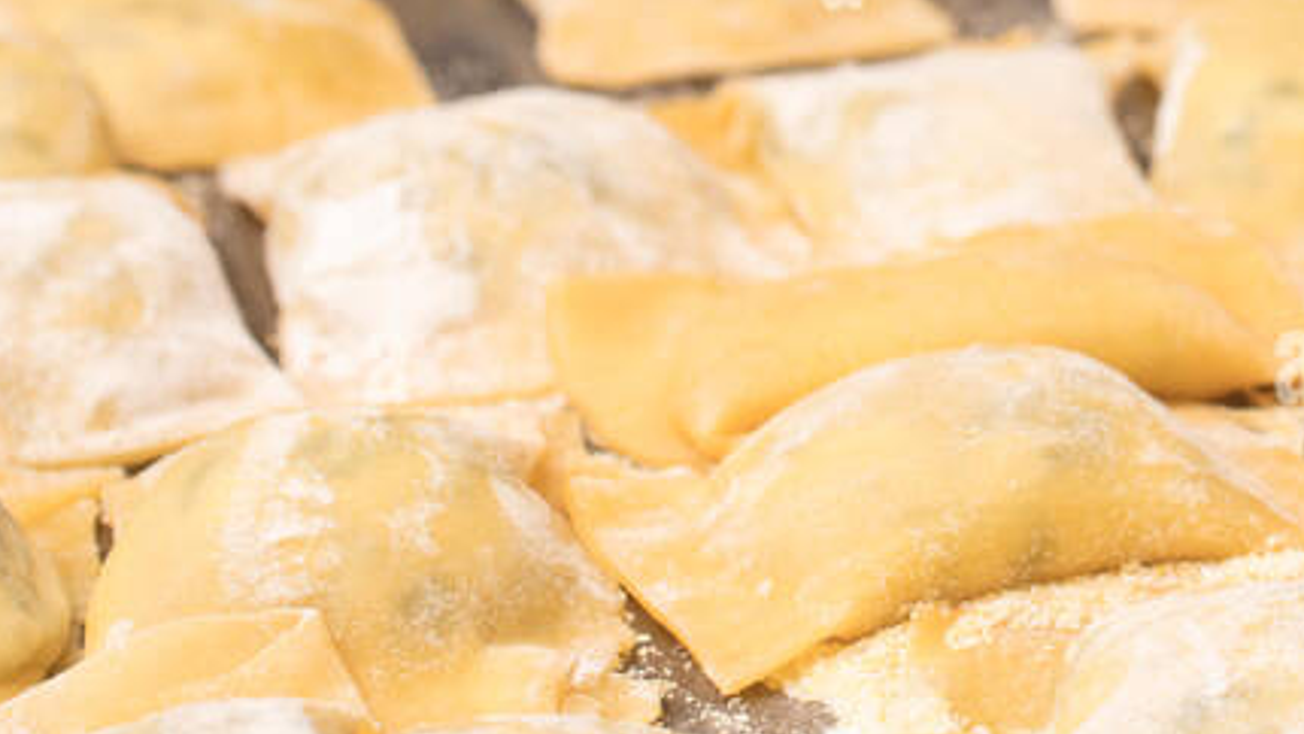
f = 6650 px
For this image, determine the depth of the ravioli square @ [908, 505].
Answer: ~60.8 cm.
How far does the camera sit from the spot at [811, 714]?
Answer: ~59.7 cm.
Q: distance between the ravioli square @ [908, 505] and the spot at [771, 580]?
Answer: ~1.4 cm.
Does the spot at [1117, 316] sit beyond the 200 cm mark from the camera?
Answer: No.
